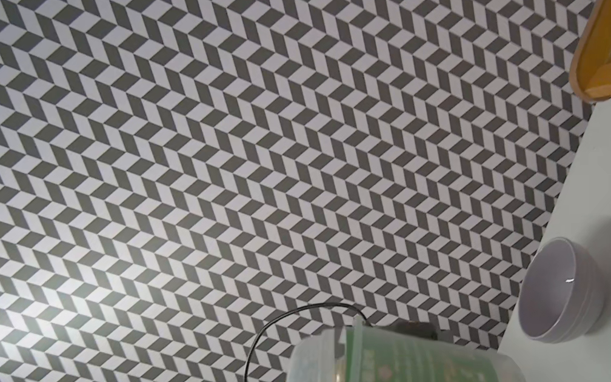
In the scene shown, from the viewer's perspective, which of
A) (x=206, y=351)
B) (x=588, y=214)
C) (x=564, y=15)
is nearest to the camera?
(x=588, y=214)

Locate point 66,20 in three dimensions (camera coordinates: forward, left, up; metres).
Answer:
(0.642, 0.283, 0.188)

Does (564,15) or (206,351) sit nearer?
(564,15)

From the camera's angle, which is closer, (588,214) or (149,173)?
(588,214)

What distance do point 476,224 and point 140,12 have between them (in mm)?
548

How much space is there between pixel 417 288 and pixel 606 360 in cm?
34.2

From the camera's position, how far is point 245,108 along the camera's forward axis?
639 millimetres

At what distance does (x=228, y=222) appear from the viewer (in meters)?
0.661

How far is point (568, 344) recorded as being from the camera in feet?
1.269

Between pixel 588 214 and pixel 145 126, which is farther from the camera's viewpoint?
pixel 145 126

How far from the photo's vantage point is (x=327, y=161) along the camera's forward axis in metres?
0.638

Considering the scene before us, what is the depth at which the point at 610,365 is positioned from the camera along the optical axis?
0.318m

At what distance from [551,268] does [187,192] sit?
0.517 meters

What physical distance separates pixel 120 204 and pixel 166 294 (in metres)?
0.137

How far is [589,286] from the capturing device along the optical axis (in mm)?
351

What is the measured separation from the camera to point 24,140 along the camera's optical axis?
2.176 feet

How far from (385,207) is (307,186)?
125 mm

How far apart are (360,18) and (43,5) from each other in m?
0.395

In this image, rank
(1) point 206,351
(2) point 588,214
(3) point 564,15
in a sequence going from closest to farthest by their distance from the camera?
(2) point 588,214
(3) point 564,15
(1) point 206,351

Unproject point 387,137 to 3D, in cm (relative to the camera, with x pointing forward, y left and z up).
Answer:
(62.9, -13.0, 7.3)

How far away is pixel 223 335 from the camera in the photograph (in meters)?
0.684

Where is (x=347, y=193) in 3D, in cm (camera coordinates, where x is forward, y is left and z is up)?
(64.2, -7.1, -0.6)

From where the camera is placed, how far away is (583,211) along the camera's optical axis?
1.508ft
